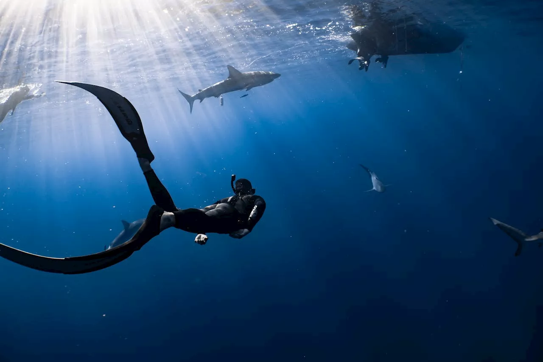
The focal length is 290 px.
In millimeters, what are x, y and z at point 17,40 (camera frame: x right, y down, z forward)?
(-11633, -6423, 13047)

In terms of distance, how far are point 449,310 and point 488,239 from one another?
8.46 metres

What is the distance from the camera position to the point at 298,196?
3541cm

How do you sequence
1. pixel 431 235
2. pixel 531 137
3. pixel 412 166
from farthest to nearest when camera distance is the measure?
pixel 412 166 → pixel 531 137 → pixel 431 235

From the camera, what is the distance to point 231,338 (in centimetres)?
1744

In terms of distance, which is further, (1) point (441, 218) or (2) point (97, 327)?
(1) point (441, 218)

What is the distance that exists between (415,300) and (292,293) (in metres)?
7.74

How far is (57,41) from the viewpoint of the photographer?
1412 cm

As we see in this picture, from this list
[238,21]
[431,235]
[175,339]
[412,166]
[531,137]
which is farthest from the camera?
[412,166]

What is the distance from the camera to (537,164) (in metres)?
27.6

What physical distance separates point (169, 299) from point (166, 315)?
68.8 inches

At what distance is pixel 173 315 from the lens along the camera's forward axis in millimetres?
20078

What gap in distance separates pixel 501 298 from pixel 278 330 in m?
13.4

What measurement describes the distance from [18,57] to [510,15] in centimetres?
3066

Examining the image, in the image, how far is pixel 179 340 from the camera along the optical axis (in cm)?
1827

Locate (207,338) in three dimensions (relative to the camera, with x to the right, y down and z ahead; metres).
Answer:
(-3.98, 9.80, 17.77)

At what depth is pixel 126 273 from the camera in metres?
27.3

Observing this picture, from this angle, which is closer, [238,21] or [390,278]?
[238,21]

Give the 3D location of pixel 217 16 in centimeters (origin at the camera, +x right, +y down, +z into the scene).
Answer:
(-274, -839, 1457)

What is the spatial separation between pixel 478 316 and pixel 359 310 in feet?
20.7

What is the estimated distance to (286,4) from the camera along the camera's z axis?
1434 cm

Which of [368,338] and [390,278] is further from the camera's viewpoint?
[390,278]

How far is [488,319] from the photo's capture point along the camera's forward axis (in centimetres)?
1562
